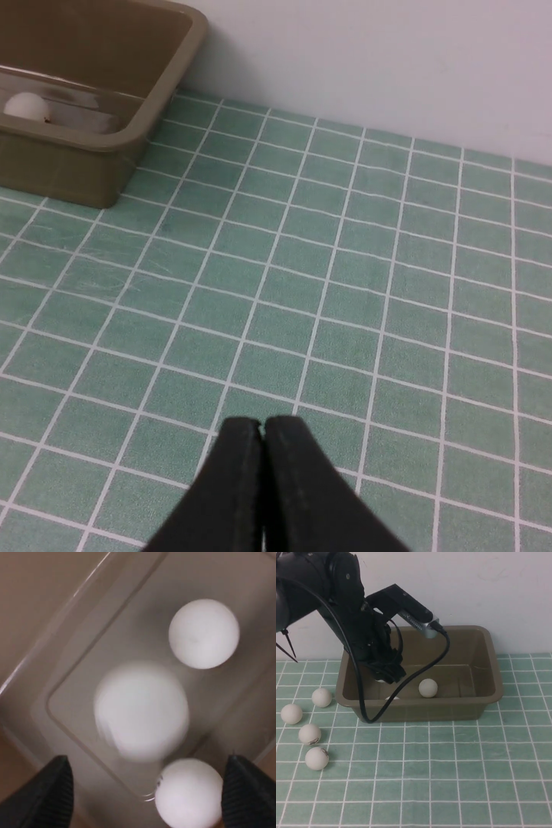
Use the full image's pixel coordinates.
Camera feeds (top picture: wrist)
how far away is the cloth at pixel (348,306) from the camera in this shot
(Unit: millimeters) ~535mm
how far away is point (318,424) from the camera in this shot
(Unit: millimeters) ~458mm
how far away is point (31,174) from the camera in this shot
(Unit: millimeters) ~555mm
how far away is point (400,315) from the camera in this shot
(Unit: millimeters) ~537mm
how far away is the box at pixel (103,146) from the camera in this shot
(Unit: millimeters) ~494mm
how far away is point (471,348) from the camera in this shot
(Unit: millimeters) ~522mm
